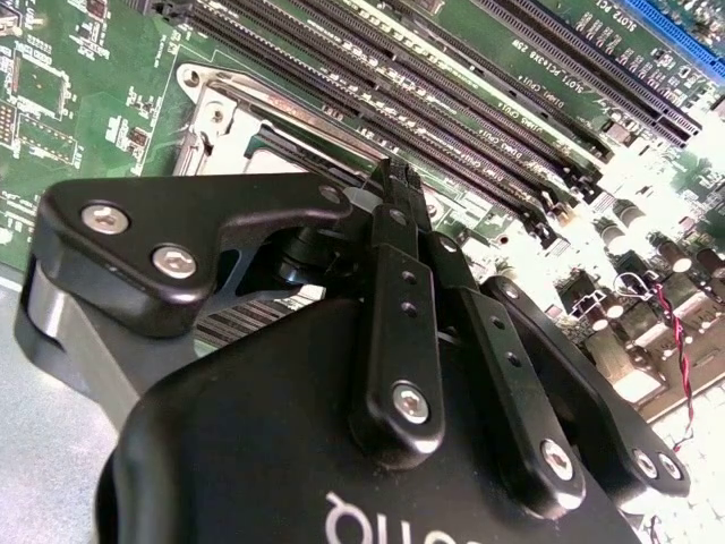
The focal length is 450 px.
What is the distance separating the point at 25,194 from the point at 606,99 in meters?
0.22

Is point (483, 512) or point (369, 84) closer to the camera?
point (483, 512)

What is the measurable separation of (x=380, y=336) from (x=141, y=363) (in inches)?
1.53

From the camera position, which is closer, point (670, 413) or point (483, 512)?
point (483, 512)

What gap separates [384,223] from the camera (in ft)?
0.40

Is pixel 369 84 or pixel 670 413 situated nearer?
pixel 369 84

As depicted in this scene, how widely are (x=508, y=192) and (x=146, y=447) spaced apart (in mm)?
145

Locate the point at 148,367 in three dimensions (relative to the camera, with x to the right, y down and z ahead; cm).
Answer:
(-3.3, 1.5, 7.0)

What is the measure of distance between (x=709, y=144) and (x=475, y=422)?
0.462ft

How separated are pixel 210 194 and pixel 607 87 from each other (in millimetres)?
126

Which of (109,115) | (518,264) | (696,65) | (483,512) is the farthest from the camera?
(518,264)

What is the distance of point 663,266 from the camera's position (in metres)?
0.18

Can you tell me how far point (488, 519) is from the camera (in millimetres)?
66

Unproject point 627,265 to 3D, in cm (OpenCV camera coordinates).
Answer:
(10.7, -0.2, 17.9)

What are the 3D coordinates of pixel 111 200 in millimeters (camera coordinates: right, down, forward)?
(-44, -12, 79)

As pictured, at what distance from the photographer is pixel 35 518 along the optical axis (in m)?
0.14

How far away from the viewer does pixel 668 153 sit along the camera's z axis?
0.15m

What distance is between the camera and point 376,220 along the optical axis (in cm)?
12.1

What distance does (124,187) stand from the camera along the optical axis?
0.08 metres

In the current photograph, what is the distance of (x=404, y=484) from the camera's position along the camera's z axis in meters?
0.07

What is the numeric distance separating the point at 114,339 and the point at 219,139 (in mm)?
100

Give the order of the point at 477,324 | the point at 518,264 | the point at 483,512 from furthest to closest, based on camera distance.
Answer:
the point at 518,264
the point at 477,324
the point at 483,512

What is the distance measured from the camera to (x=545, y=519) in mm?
71
